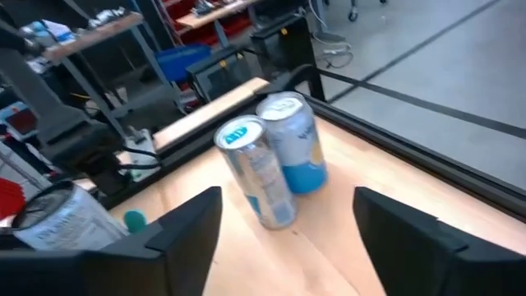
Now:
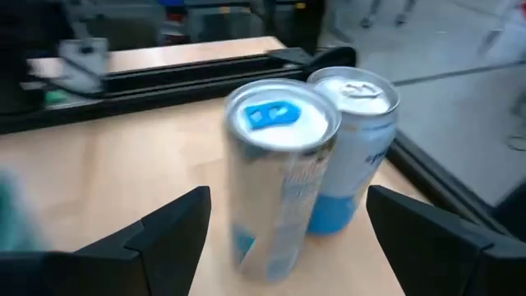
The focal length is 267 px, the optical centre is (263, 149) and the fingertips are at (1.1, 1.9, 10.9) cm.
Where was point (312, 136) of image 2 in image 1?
[253, 137]
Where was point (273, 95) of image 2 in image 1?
[236, 126]
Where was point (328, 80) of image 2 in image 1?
[266, 105]
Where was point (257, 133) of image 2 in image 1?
[230, 144]
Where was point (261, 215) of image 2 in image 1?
[250, 181]
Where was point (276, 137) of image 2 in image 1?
[238, 143]
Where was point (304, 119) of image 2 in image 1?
[249, 131]
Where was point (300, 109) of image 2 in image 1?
[247, 127]
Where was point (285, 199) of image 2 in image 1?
[255, 169]
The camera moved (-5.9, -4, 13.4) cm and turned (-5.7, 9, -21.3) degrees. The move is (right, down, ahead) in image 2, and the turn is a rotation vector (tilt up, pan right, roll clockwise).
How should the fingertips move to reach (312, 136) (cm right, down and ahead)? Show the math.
Same point in image 1: (253, 137)
Lens distortion: small
Without the rotation = (253, 137) rotated by (5.7, -9, 21.3) degrees = (221, 100)
Parallax in x = 221 - 312 = -91 px
Pixels from centre = 221 - 263 = -42 px
Depth = (focal length · move right - pixels from centre · move ahead) / parallax = (267 · (-5.9) - (-42) · 13.4) / (-91) = (-1575.3 - (-562.8)) / (-91) = -1012.5 / (-91) = 11.1 cm
Right of the camera = (x - centre x) · depth / focal length = (312 - 263) · 11.1 / 267 = 2.0 cm
Down from the camera = (y - centre y) · depth / focal length = (136 - 149) · 11.1 / 267 = -0.5 cm
From the fingertips = (right, down, depth) - fingertips = (2.0, -0.5, 11.1) - (1.1, 1.9, 10.9) = (0.9, -2.4, 0.2) cm
Would closing now pinch that exact spot? no
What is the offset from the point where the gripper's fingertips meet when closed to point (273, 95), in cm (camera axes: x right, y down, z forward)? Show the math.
Same point in image 1: (236, 126)
Lens distortion: small
Without the rotation = (236, 126) rotated by (5.7, -9, 21.3) degrees = (209, 82)
Parallax in x = 209 - 273 = -64 px
Pixels from centre = 209 - 263 = -54 px
Depth = (focal length · move right - pixels from centre · move ahead) / parallax = (267 · (-5.9) - (-54) · 13.4) / (-64) = (-1575.3 - (-723.6)) / (-64) = -851.7 / (-64) = 13.3 cm
Right of the camera = (x - centre x) · depth / focal length = (273 - 263) · 13.3 / 267 = 0.5 cm
Down from the camera = (y - centre y) · depth / focal length = (95 - 149) · 13.3 / 267 = -2.7 cm
From the fingertips = (right, down, depth) - fingertips = (0.5, -2.7, 13.3) - (1.1, 1.9, 10.9) = (-0.6, -4.6, 2.4) cm
Would closing now pinch that exact spot? no
